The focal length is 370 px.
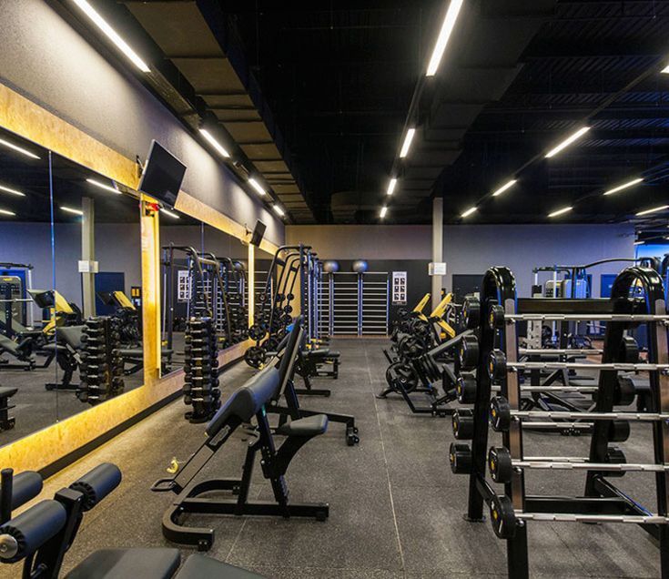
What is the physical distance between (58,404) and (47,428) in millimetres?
250

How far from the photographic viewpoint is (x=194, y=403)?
10.2 feet

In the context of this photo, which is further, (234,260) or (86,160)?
(234,260)

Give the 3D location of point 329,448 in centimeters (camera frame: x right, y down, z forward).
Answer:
(-5, 139, 323)

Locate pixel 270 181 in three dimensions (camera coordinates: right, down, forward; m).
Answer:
(-1.26, -2.14, 7.31)

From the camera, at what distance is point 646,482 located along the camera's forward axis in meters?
2.67

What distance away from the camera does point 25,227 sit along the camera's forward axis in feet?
9.05

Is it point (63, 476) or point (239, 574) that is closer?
point (239, 574)

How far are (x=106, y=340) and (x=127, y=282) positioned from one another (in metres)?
0.83

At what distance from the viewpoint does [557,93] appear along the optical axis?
220 inches

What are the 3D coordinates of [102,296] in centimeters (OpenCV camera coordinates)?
(-228, 7, 363)

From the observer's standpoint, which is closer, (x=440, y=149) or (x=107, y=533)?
(x=107, y=533)

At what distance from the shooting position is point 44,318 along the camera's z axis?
10.2ft

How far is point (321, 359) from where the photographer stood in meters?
5.32

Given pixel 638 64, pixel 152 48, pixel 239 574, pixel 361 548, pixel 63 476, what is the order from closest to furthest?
pixel 239 574 → pixel 361 548 → pixel 63 476 → pixel 152 48 → pixel 638 64

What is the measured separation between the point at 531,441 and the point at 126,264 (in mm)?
4356

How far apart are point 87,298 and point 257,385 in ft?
8.42

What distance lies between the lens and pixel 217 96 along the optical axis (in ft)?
13.2

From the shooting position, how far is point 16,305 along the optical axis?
344cm

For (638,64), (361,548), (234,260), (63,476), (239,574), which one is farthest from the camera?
(234,260)

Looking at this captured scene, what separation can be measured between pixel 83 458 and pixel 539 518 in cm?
323

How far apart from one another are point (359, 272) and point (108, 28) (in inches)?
350

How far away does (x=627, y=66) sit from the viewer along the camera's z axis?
5066mm
